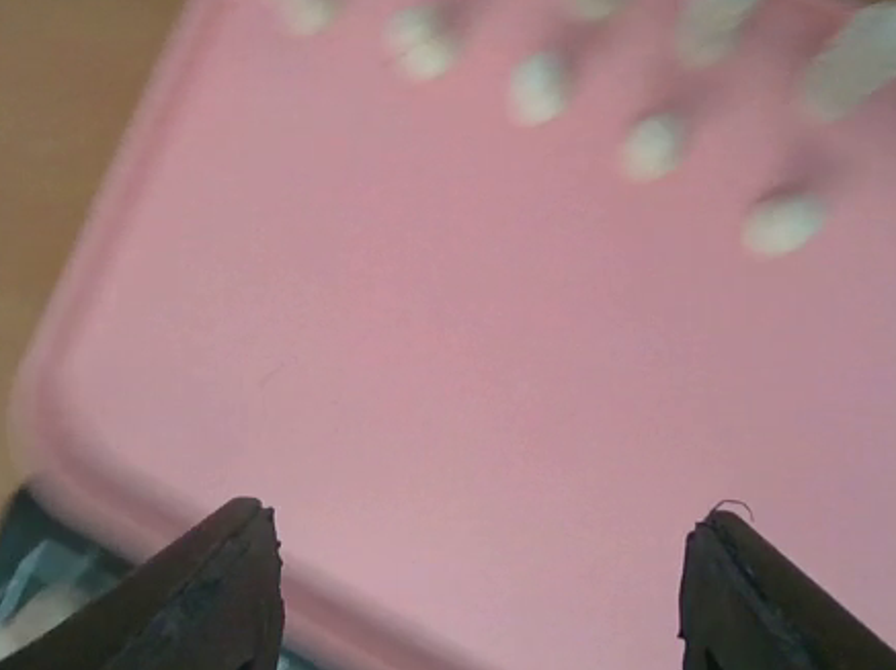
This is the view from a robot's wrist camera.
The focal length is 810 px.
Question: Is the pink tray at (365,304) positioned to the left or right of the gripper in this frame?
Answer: Left

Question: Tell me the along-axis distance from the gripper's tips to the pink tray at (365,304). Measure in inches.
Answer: 5.4 in

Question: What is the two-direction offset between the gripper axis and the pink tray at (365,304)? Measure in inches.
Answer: Left by 1.4 in, down by 1.6 in

